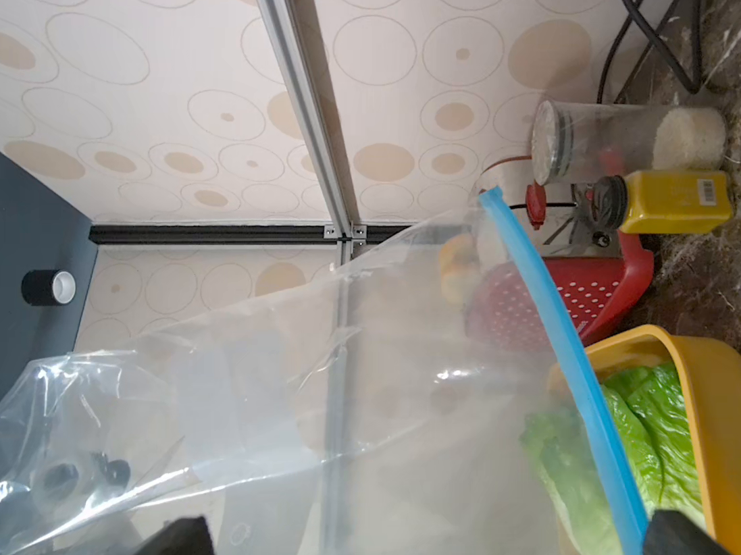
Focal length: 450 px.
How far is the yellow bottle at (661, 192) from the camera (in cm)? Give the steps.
True size ≈ 5.0 cm
Endpoints: (661, 171), (661, 233)
Size in pixels = 233 − 171 = 62 px
Distance = focal length × true size ÷ size in pixels = 450 × 5.0 ÷ 62 = 36.3 cm
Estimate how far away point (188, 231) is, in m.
0.954
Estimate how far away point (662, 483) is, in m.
0.346
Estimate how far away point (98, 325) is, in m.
0.907
